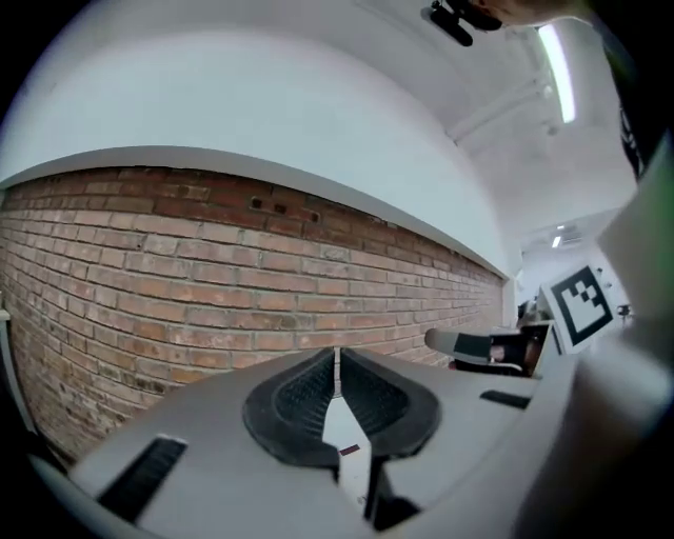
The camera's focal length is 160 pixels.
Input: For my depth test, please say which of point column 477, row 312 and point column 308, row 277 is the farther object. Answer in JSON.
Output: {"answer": "point column 477, row 312"}
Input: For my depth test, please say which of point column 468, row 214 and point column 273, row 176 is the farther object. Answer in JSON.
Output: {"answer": "point column 468, row 214"}
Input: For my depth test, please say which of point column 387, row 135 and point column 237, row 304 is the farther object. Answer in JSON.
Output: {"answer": "point column 387, row 135"}
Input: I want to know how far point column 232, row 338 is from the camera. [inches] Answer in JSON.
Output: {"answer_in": 14.8}
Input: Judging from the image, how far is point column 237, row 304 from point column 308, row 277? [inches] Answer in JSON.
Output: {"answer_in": 8.9}
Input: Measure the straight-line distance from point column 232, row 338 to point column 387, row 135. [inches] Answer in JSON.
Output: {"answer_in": 39.1}
